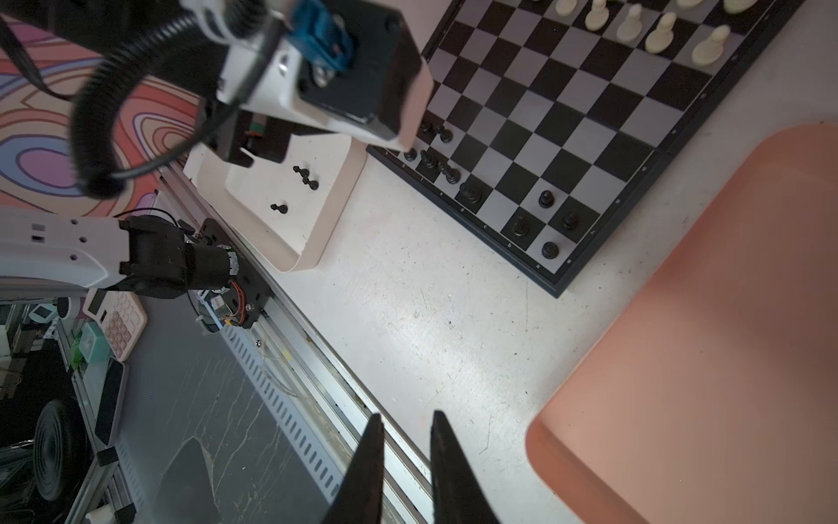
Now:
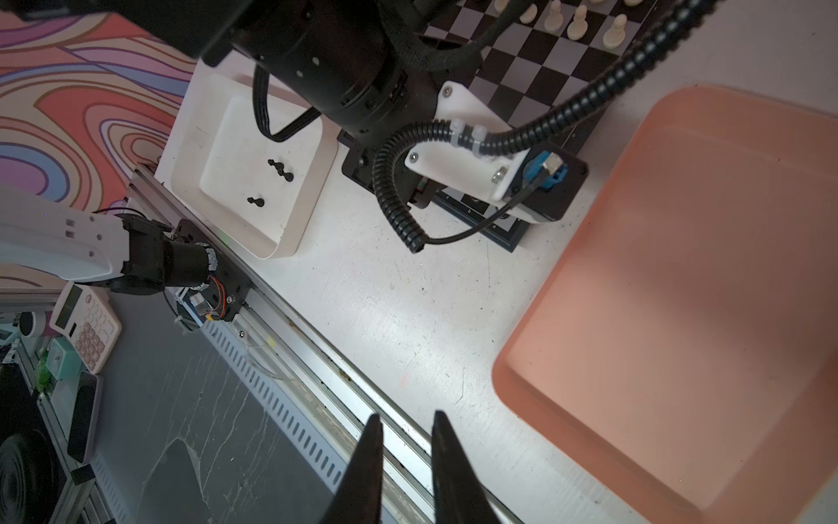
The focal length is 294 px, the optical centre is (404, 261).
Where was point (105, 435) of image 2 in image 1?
[129, 422]
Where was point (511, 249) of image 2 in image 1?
[556, 293]
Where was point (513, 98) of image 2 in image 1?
[570, 120]
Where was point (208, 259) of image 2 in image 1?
[229, 263]
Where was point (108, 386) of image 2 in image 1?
[133, 375]
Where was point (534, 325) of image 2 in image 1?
[577, 383]
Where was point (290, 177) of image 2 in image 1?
[314, 185]
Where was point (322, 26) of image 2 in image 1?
moved
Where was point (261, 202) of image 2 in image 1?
[284, 209]
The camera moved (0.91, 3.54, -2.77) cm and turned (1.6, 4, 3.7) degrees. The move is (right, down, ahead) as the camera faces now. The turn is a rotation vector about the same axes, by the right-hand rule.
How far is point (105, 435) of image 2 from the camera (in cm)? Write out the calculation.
Same point in image 1: (129, 422)
Lens distortion: small, but non-square pixels can throw off triangulation
Depth ~ 55.3 cm
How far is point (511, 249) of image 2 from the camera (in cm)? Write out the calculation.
Same point in image 1: (556, 293)
Lens distortion: small
Without the rotation = (556, 293) rotated by (-1.6, -4, -3.7) degrees = (533, 291)
Shift in y = 291 - 249 = 42 px
Pixels from centre = 291 - 261 = 30 px
Depth = (focal length * move down - pixels from centre * move ahead) / shift = (294 * 3.54 - 30 * (-2.77)) / 42 = (1040.76 - (-83.1)) / 42 = 1123.86 / 42 = 26.8 cm
